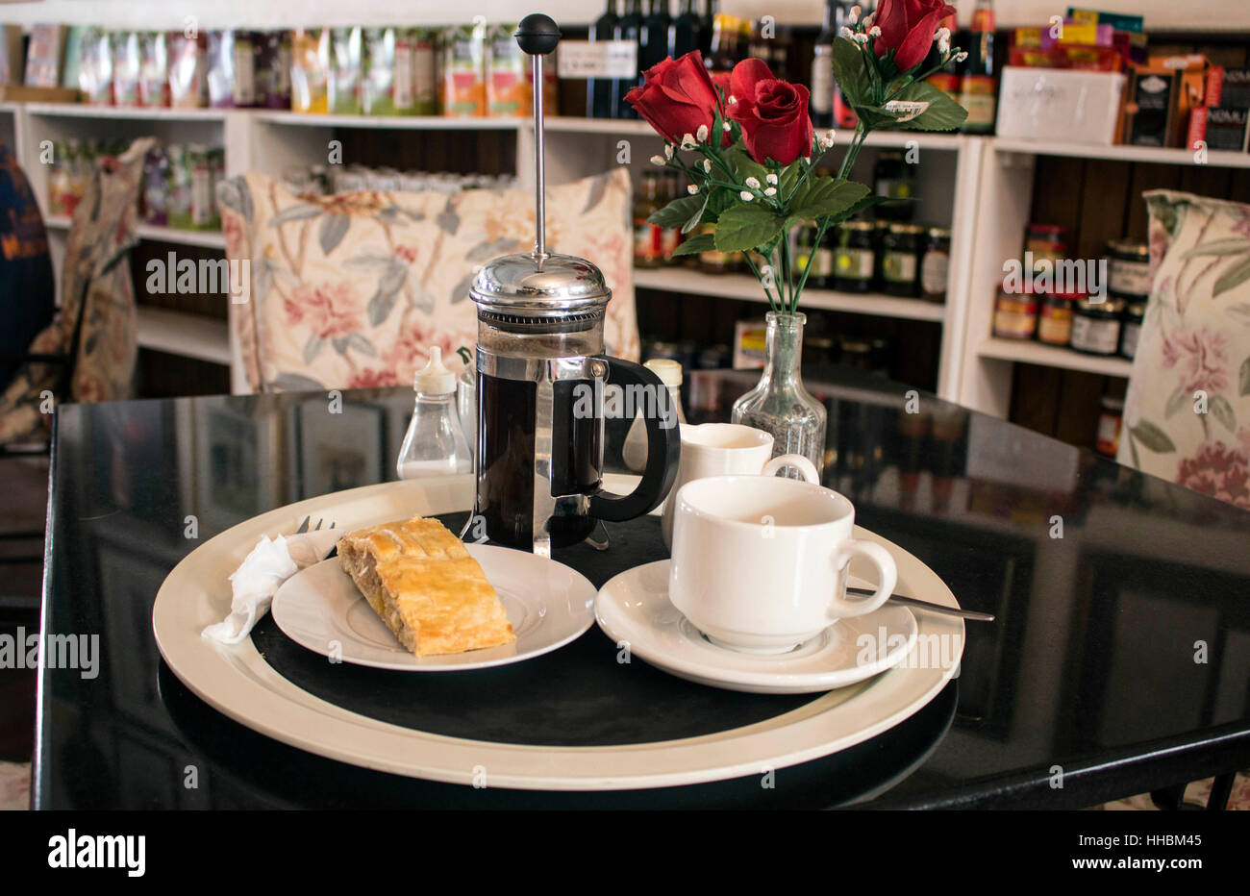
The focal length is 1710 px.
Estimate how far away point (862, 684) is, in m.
0.82
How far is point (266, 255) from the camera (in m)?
1.58
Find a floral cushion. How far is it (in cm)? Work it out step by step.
Pixel: (398, 274)
Edge pixels: (233, 308), (626, 236)
Apparent size = √((626 − 233)² + (308 − 236)²) = 400 px
Physical size ≈ 37.9 cm
Distance = focal length × physical size / apparent size = 1710 × 37.9 / 400 = 162.0 cm
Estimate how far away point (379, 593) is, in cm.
86.1
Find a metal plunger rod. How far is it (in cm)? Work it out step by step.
Pixel: (537, 48)
Edge pixels: (537, 12), (540, 262)
Apparent size = √((540 − 537)² + (262 − 12)²) = 250 px
Physical size ≈ 13.6 cm
Distance = focal length × physical size / apparent size = 1710 × 13.6 / 250 = 93.0 cm
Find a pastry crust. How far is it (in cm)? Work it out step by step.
Pixel: (425, 586)
Edge pixels: (349, 533), (511, 642)
Apparent size = √((511 − 349)² + (642 − 533)²) = 195 px
Physical size ≈ 9.6 cm
Distance = focal length × physical size / apparent size = 1710 × 9.6 / 195 = 84.2 cm
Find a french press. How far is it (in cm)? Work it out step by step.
Pixel: (553, 384)
Edge pixels: (526, 16), (563, 545)
Apparent size = √((563 − 526)² + (545 − 16)²) = 530 px
Physical size ≈ 29.2 cm
Distance = focal length × physical size / apparent size = 1710 × 29.2 / 530 = 94.2 cm
